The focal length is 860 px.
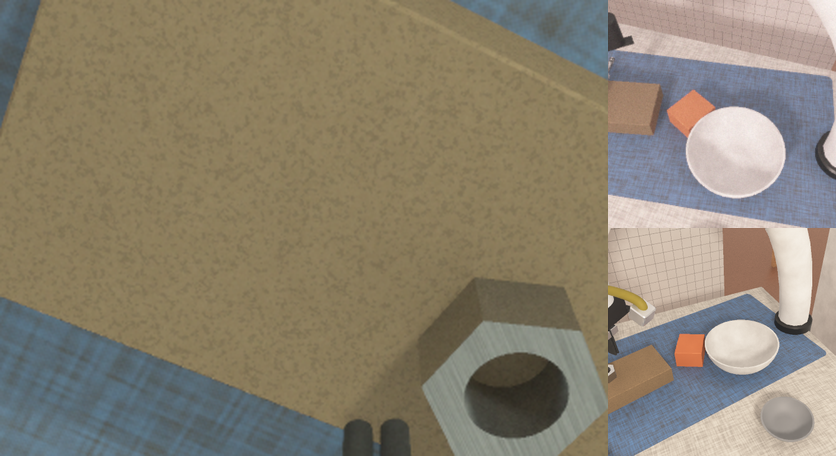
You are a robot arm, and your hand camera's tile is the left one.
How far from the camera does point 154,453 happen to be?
24.3 cm

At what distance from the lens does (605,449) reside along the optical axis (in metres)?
0.187

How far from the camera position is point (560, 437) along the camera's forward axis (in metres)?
0.165

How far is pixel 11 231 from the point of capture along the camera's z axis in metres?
0.175

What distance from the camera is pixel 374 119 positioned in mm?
158

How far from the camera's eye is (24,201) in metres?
0.171

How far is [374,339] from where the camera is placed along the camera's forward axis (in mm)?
179

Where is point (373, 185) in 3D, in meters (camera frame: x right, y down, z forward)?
(0.013, -0.008, 0.164)

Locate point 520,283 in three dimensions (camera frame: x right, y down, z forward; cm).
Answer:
(4.4, 1.1, 17.0)

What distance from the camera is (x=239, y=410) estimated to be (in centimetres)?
23.5

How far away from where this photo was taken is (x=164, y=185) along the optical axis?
0.550 ft
